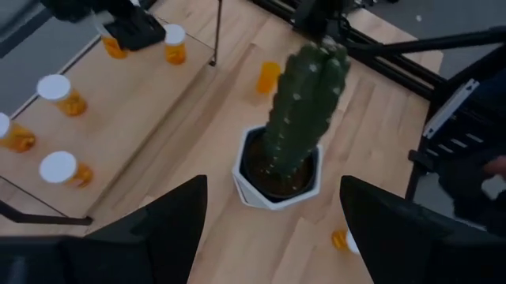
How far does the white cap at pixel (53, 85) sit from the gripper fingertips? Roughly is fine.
roughly 44 cm
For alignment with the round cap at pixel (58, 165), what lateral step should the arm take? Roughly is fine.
left by 28 cm
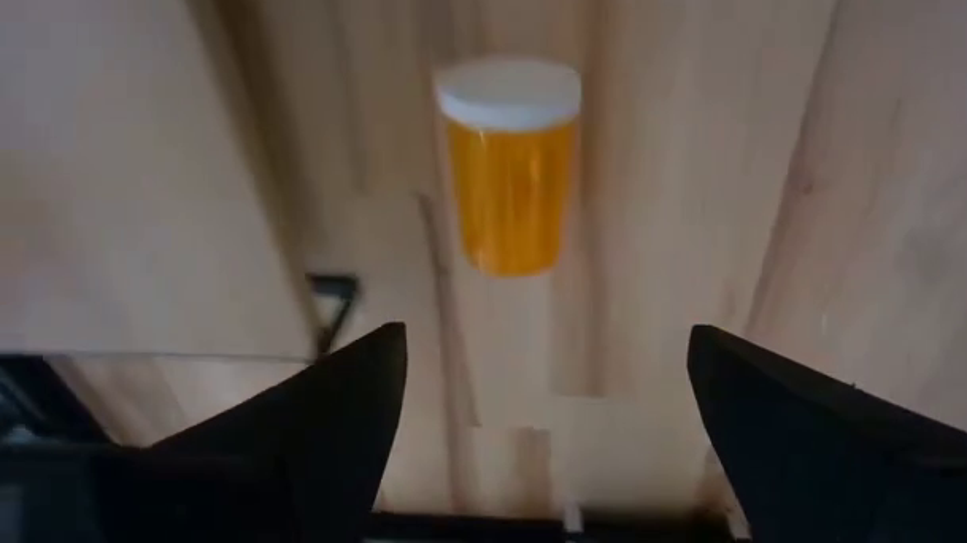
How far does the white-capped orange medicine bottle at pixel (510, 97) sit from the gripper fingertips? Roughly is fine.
roughly 8 cm
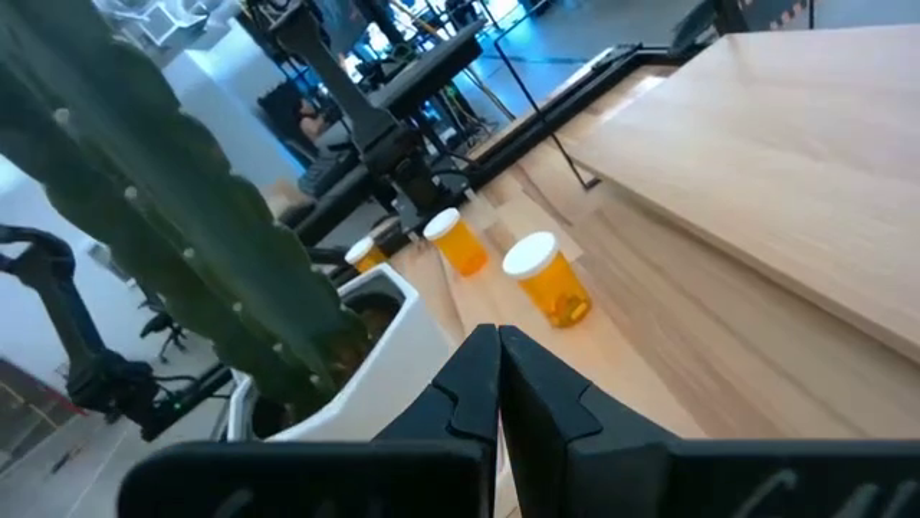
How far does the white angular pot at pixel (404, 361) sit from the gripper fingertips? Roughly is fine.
roughly 13 cm
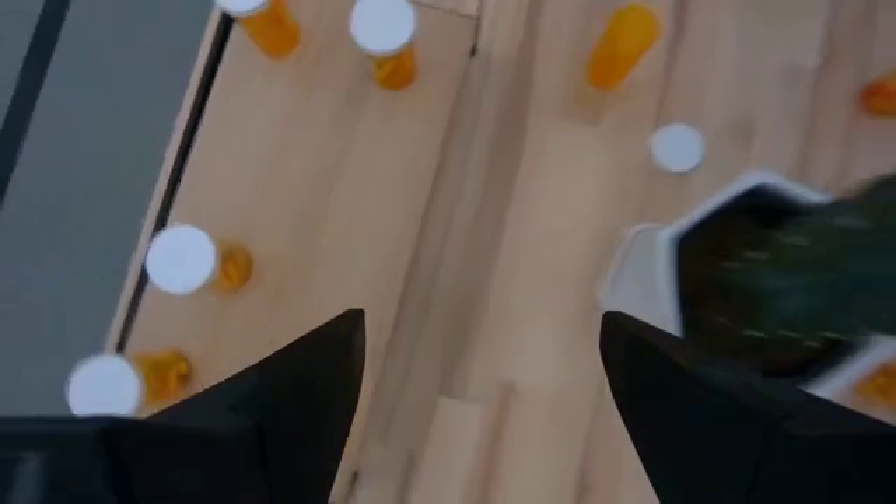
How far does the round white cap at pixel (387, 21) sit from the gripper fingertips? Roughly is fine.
roughly 26 cm
